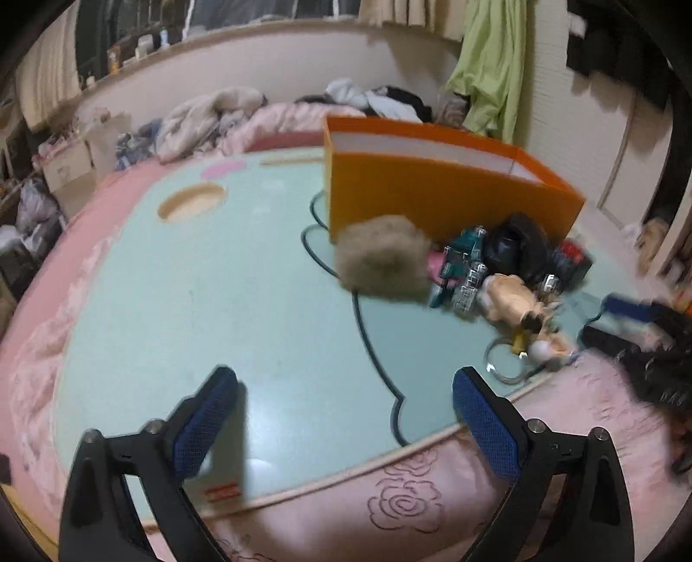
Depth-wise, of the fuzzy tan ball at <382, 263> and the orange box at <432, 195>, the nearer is the fuzzy tan ball.
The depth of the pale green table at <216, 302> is 14.7 centimeters.
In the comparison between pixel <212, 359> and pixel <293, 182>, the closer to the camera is pixel <212, 359>.
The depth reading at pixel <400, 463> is 9.4 centimeters.
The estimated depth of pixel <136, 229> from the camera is 19.4 centimeters.
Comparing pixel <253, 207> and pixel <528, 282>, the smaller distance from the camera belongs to pixel <528, 282>.
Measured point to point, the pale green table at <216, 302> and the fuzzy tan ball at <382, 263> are 9.9 centimeters apart.
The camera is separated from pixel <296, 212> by 21.3 centimeters.
